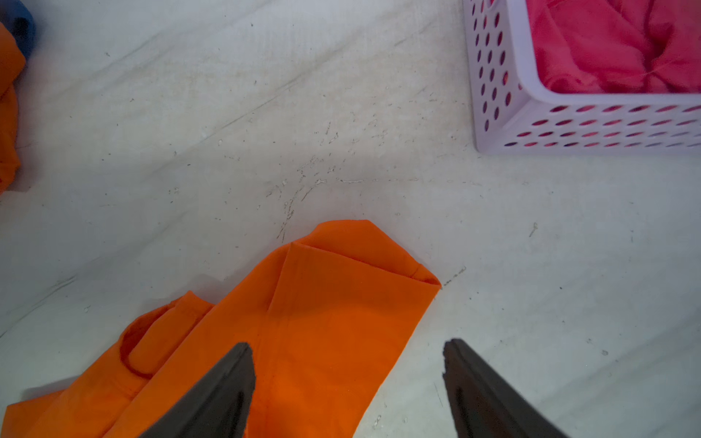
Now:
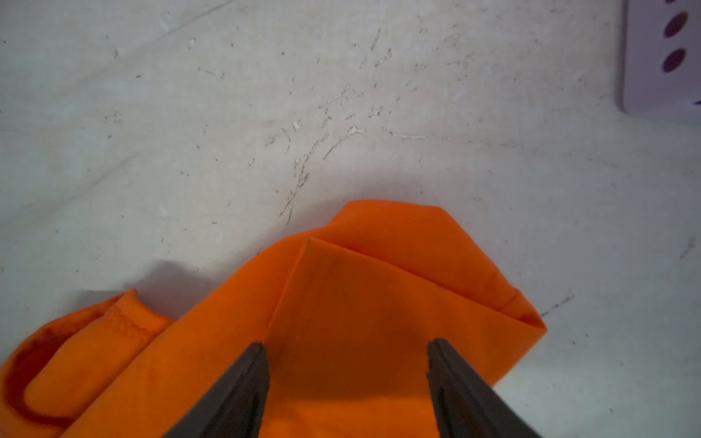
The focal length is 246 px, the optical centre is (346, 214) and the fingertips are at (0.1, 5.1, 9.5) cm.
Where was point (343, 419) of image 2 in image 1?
[321, 355]
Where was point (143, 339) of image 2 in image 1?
[198, 317]
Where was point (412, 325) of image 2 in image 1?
[355, 287]
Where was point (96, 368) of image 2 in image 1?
[171, 337]
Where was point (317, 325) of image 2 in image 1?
[299, 292]
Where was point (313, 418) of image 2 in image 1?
[304, 359]
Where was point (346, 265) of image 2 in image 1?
[315, 257]
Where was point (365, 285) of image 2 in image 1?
[325, 266]
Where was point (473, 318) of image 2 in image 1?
[394, 283]
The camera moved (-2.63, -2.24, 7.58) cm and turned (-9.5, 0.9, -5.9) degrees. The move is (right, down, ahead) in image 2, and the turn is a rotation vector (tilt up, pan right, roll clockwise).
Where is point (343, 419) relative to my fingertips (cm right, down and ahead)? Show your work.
In image 1: (321, 355)
Lens distortion: small
Without the rotation = (321, 355) rotated by (9.5, -0.9, 5.9) degrees = (308, 302)
Shift in y = 302 - 419 = -117 px
Pixels from centre = 302 - 214 = 88 px
Depth = (focal length · move down - pixels from centre · move ahead) / shift = (246 · (-2.24) - 88 · 7.58) / (-117) = (-551.04 - 667.04) / (-117) = -1218.08 / (-117) = 10.4 cm
Right of the camera ≈ -0.1 cm
Down from the camera ≈ 8.1 cm
From the fingertips = (right, down, depth) - fingertips = (-0.1, 8.1, 10.4) - (0.1, 5.1, 9.5) = (-0.2, 3.0, 0.9) cm
Between the fingers? no
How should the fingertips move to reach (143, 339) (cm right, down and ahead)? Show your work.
In image 1: (198, 317)
Lens distortion: small
Without the rotation = (198, 317) rotated by (9.5, -0.9, 5.9) degrees = (193, 258)
Shift in y = 258 - 339 = -81 px
Pixels from centre = 258 - 214 = 44 px
Depth = (focal length · move down - pixels from centre · move ahead) / shift = (246 · (-2.24) - 44 · 7.58) / (-81) = (-551.04 - 333.52) / (-81) = -884.56 / (-81) = 10.9 cm
Right of the camera ≈ -9.0 cm
Down from the camera ≈ 5.2 cm
From the fingertips = (right, down, depth) - fingertips = (-9.0, 5.2, 10.9) - (0.1, 5.1, 9.5) = (-9.1, 0.1, 1.4) cm
Between the fingers? no
